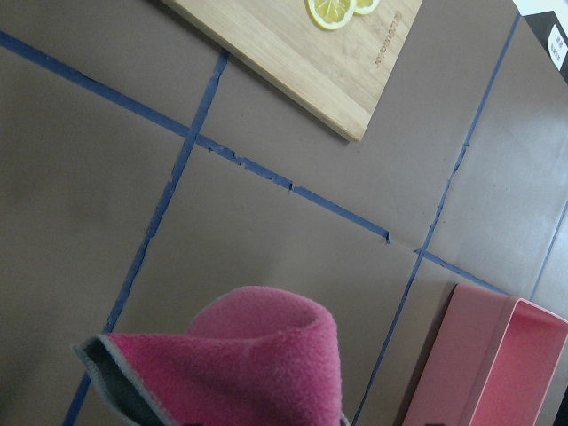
(1) Report the depth value at the surface at (493, 388). (in mm) Digits only.
Solution: 794
(2) If you stretched a string from the surface at (151, 280) straight to the surface at (468, 134), how long would it be (mm)? Digits only.
Solution: 501
(3) Does the surface at (29, 106) sit beyond the 400 millimetres mark from the camera?
Solution: no
(4) From where the camera is, is the surface at (468, 134) the more distant one compared to the surface at (507, 365)?
Solution: no
